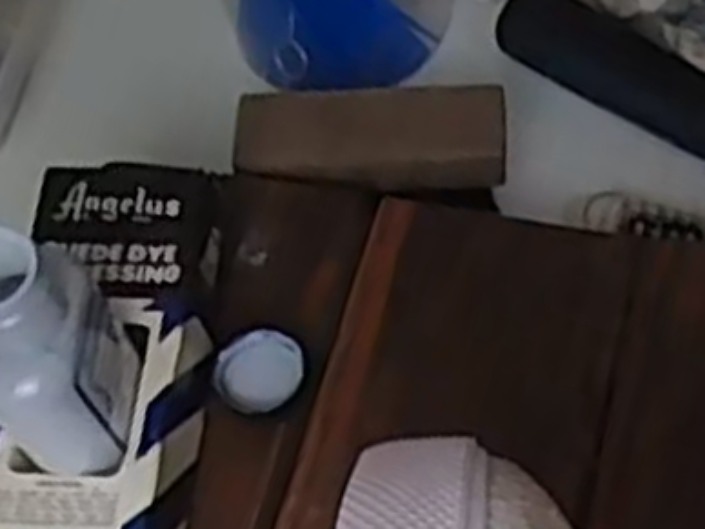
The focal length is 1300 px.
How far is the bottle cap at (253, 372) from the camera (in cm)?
40.6
